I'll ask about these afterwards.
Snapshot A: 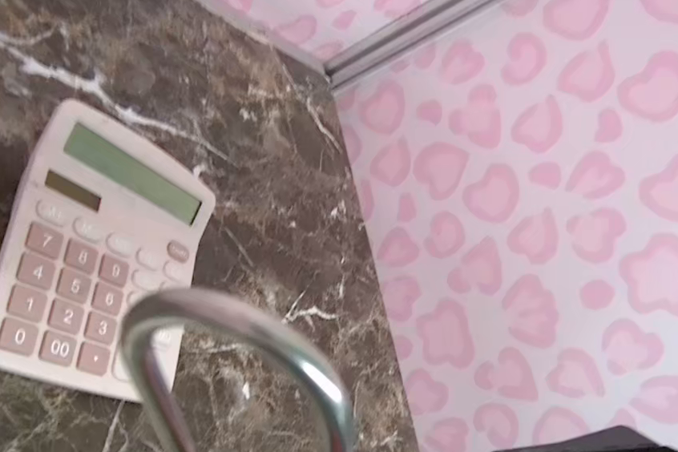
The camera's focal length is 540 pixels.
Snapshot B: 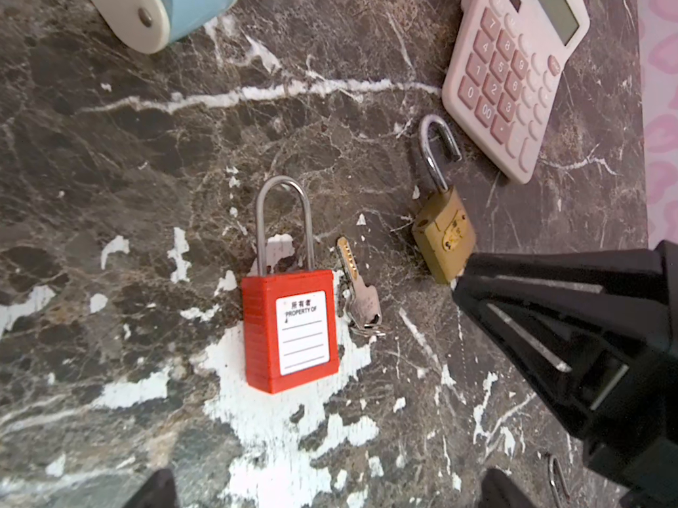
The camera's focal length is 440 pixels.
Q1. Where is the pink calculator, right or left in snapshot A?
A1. Left

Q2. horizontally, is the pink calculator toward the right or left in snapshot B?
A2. Right

